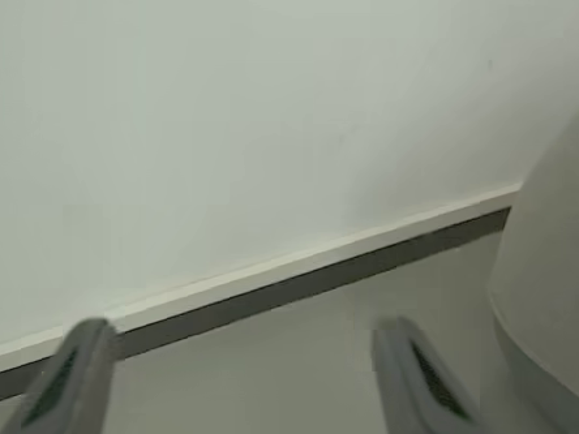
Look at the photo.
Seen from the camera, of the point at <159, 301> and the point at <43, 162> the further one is the point at <159, 301>.
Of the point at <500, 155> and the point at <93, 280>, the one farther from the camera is the point at <500, 155>.
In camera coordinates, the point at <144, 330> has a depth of 0.675 m.
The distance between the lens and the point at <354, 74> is 0.657 m.
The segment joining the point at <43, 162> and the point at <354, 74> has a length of 0.312 m.
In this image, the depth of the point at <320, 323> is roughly 0.743 m.
